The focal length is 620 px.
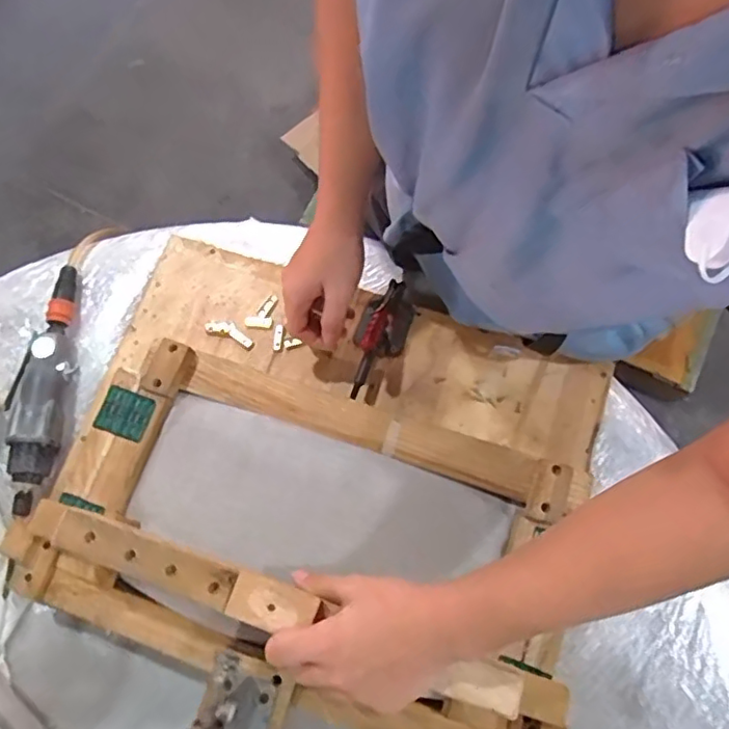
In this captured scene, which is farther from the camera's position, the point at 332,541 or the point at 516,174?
the point at 332,541

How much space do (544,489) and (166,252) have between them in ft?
1.655

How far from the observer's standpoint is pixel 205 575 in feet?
1.634

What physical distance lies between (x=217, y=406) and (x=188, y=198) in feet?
5.105

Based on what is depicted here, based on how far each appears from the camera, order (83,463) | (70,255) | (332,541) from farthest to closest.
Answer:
1. (70,255)
2. (83,463)
3. (332,541)

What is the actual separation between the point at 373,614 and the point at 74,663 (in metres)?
0.368

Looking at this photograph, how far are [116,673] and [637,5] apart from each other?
690mm

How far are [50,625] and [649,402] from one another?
135.4cm

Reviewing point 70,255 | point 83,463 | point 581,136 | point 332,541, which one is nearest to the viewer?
point 581,136

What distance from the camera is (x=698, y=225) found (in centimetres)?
24.3

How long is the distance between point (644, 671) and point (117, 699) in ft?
1.720

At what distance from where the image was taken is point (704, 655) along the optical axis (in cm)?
61.7

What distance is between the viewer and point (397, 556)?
0.576 metres

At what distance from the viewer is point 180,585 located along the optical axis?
0.502 m

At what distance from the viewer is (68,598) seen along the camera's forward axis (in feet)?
1.944

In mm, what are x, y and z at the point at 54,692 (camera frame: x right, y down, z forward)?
(-313, 331, 624)

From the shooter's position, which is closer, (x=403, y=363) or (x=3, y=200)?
(x=403, y=363)

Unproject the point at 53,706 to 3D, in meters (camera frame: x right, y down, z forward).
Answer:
(-0.311, 0.342, 0.617)

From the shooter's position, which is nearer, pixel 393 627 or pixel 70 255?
pixel 393 627

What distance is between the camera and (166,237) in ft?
2.521

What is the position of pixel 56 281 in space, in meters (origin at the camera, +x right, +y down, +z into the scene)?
(-0.368, -0.099, 0.739)

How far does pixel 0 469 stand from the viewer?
67.7cm

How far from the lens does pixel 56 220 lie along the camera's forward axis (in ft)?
5.751
